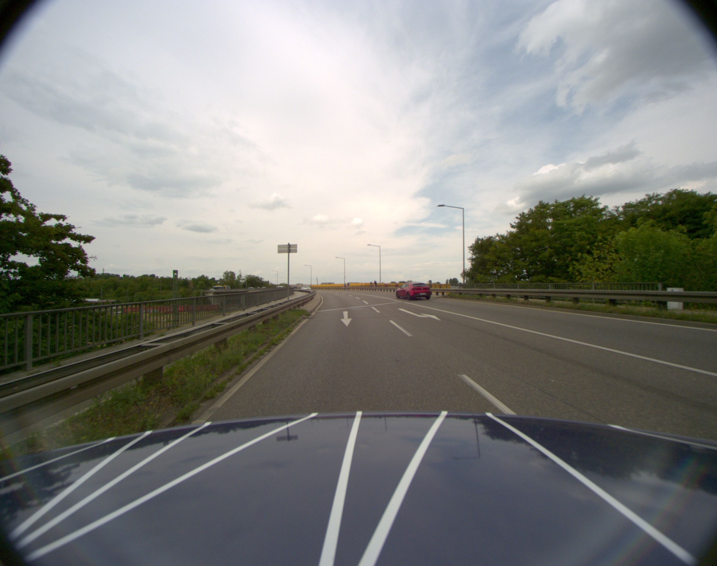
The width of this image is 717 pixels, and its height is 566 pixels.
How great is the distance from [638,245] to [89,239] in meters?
20.0

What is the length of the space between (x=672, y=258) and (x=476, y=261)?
1399 centimetres

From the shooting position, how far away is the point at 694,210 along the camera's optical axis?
19005mm

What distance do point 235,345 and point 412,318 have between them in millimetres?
5879

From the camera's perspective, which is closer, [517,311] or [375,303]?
[517,311]

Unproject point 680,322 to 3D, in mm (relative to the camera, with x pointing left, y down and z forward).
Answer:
(-8320, 938, 6527)

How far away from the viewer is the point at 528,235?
821 inches

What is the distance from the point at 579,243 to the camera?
17882 mm

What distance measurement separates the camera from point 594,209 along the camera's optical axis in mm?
22131

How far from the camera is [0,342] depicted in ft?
16.3

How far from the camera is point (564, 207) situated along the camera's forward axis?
876 inches

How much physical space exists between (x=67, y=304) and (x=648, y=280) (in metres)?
20.0

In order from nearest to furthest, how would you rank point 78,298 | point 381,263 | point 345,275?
point 78,298 < point 381,263 < point 345,275

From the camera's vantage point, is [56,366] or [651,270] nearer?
[56,366]

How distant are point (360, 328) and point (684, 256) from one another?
1518 centimetres

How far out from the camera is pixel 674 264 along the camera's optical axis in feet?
33.3

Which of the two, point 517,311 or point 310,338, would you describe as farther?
point 517,311

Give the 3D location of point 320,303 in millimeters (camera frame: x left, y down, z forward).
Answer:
(3351, 1491, 21553)

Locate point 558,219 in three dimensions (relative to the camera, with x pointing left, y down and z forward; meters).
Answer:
(-16.13, -5.40, 20.43)

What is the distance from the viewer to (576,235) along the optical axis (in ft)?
58.7

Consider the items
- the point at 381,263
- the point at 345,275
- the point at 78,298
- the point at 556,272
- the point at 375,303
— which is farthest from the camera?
the point at 345,275

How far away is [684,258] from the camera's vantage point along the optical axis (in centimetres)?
1125

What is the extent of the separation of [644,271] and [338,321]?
41.7 ft
